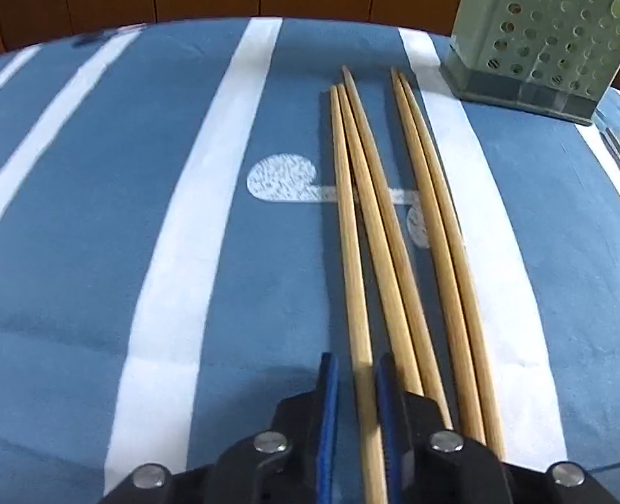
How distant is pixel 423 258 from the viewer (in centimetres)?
15.7

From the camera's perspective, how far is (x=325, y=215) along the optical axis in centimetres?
16.8

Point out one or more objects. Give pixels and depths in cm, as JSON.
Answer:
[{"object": "table", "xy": [37, 269], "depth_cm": 14.5}, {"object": "green perforated utensil holder", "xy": [550, 18], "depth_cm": 18.4}]

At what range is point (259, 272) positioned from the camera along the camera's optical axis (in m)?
0.150

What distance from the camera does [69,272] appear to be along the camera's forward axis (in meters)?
0.145

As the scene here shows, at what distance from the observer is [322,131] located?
0.675 feet

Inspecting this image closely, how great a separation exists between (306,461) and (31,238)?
0.163 meters

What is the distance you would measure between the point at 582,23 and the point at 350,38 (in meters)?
0.179

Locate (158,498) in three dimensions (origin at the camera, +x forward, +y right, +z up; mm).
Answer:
(60, -30, -45)

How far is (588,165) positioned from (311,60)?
20.5cm

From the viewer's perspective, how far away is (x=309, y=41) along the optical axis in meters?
0.281

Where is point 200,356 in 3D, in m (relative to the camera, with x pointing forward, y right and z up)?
(0.128, -0.038, -0.035)

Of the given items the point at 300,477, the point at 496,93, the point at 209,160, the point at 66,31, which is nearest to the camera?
the point at 300,477

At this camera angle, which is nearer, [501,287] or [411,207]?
[501,287]

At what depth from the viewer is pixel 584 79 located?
8.50 inches

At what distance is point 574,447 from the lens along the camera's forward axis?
107mm

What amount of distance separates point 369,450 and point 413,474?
0.042m

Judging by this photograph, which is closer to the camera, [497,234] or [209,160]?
[497,234]
